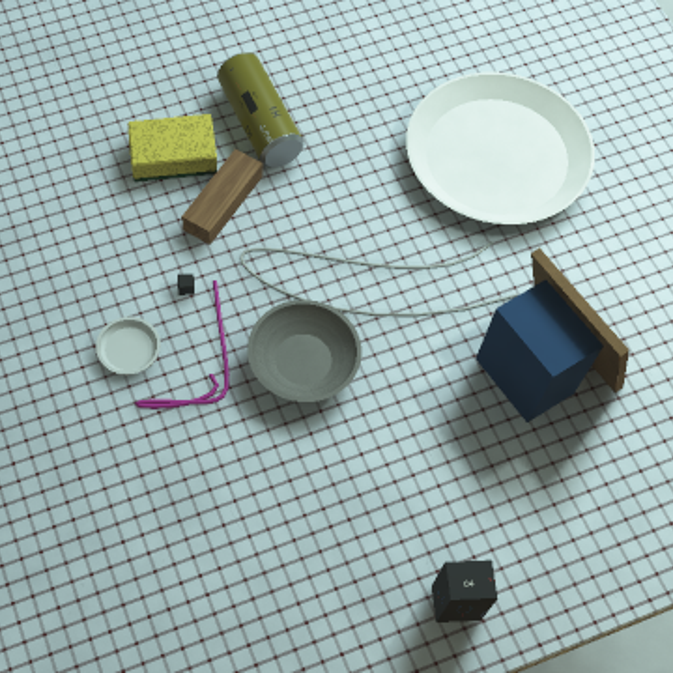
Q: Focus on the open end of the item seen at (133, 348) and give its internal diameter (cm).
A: Around 6 cm
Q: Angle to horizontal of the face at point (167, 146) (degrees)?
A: Around 0°
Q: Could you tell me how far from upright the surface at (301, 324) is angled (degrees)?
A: Around 54°
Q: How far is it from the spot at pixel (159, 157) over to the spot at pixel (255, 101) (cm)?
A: Around 12 cm
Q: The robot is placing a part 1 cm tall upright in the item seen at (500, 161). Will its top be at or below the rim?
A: Yes
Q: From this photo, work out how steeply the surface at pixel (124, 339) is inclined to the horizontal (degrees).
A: Around 1°
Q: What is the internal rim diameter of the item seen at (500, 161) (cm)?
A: Around 20 cm
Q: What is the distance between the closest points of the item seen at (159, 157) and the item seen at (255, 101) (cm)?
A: Around 3 cm
